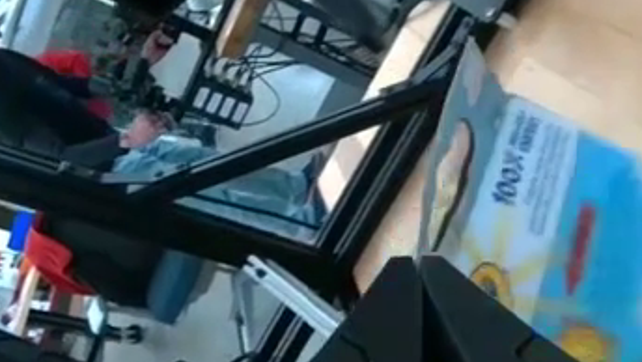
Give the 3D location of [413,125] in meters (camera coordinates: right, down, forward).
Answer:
(0.090, -0.053, 0.580)

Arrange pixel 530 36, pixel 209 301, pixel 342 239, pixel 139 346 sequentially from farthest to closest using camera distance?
pixel 139 346 > pixel 209 301 > pixel 342 239 > pixel 530 36

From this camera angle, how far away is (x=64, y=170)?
1.742ft

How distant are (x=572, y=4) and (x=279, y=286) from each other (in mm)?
360

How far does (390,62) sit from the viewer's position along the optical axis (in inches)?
27.96

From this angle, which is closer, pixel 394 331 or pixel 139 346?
pixel 394 331

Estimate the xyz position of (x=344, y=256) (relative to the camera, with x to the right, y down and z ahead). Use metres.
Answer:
(0.025, 0.078, 0.631)

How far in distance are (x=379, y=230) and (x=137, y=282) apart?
7.772 ft

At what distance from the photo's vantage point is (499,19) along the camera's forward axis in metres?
0.51

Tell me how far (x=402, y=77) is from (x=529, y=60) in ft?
0.66

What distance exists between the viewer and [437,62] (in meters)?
0.55

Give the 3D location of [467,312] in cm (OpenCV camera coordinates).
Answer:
(2.0, 1.8, 8.0)

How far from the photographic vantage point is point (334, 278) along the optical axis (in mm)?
626

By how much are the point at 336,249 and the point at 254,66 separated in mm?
1407

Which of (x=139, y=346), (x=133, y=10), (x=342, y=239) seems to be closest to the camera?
(x=133, y=10)

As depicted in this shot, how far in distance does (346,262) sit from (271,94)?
4.701 feet

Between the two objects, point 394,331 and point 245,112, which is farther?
point 245,112

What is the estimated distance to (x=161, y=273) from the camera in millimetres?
2778

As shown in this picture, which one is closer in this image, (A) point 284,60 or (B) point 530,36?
(B) point 530,36

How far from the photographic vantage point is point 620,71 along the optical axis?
0.39 meters

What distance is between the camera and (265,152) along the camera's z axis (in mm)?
551

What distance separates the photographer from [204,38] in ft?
6.19

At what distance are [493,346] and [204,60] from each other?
1.91 m
